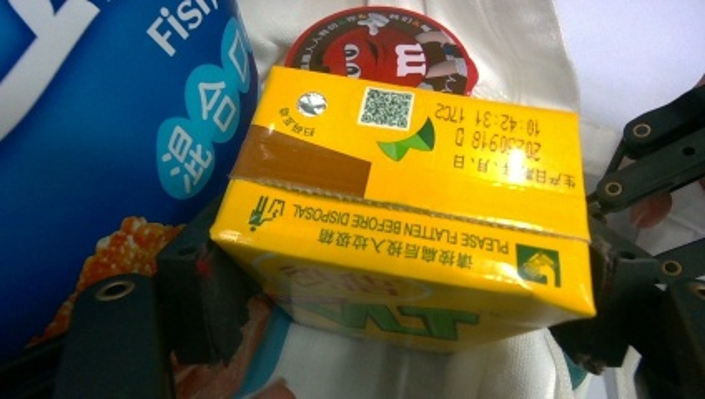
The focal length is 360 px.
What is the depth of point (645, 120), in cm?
12.4
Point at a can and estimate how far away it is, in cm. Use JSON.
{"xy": [383, 50], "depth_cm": 12.1}
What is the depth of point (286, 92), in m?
0.07
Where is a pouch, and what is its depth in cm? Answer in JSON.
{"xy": [102, 125], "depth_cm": 5.4}
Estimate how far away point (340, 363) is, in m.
0.15
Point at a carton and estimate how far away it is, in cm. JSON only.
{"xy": [399, 206], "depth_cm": 5.8}
